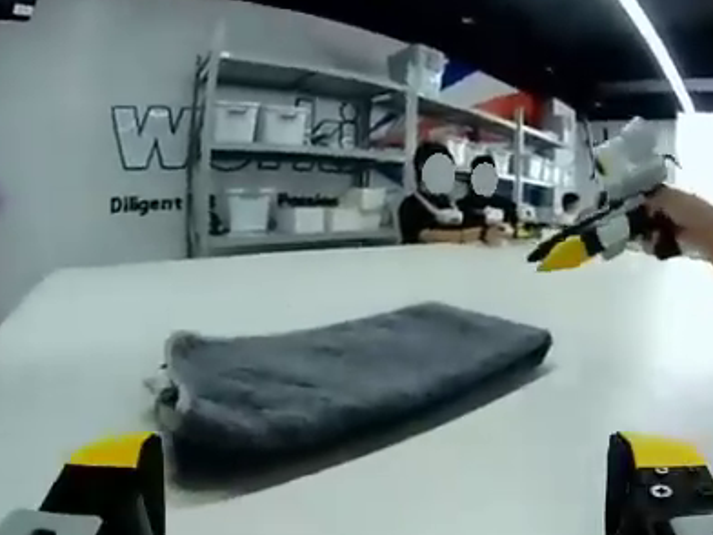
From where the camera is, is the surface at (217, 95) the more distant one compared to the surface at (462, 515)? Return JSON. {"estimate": true}
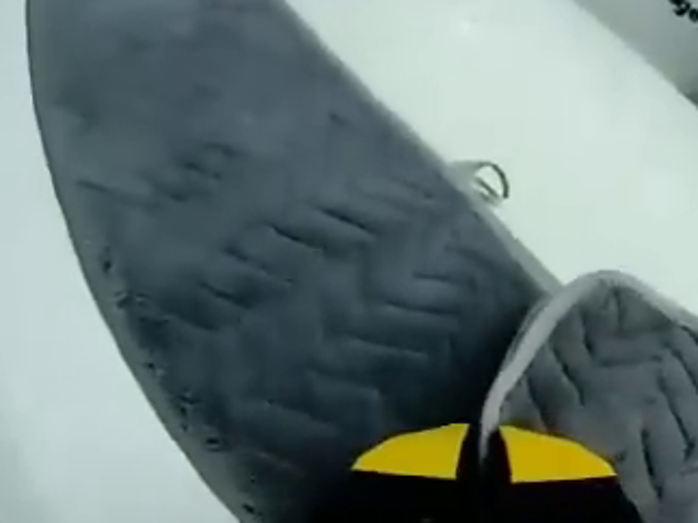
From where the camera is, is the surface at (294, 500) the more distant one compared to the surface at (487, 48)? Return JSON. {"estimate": false}
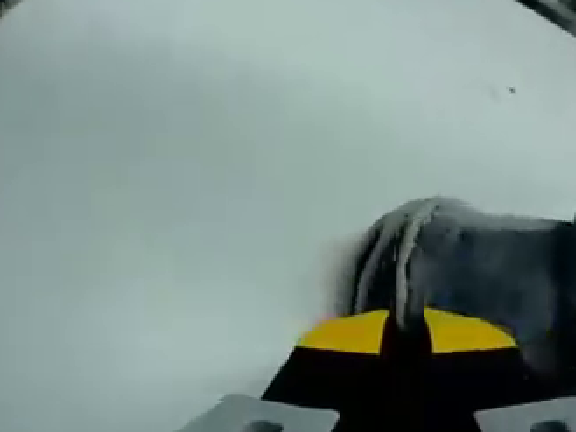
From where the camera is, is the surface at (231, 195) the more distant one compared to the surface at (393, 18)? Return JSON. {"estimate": false}
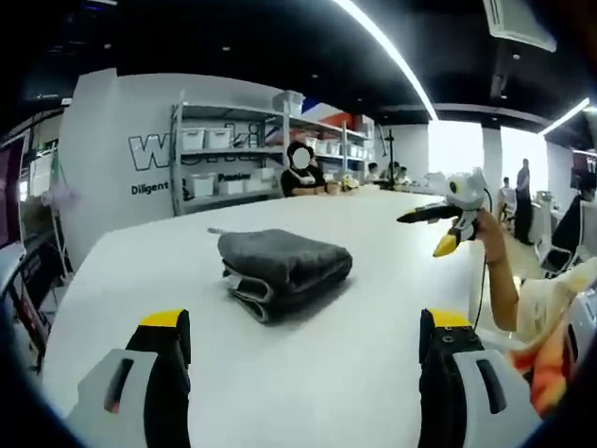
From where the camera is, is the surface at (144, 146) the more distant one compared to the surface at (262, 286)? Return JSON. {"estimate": true}
